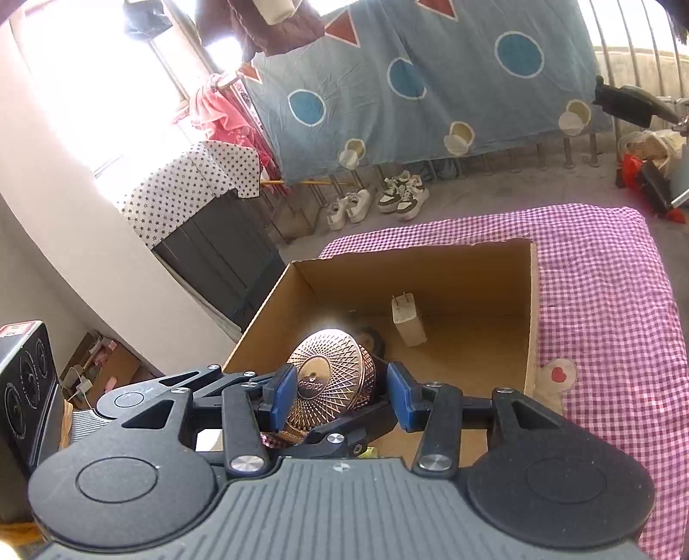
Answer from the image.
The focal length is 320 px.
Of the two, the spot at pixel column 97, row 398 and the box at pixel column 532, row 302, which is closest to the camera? box at pixel column 532, row 302
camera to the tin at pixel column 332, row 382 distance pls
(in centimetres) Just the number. 13.7
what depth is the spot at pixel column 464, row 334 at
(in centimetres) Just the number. 34.2
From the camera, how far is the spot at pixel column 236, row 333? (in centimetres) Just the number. 120.3
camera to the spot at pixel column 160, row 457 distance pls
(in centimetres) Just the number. 5.2
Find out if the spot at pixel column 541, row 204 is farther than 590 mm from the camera Yes
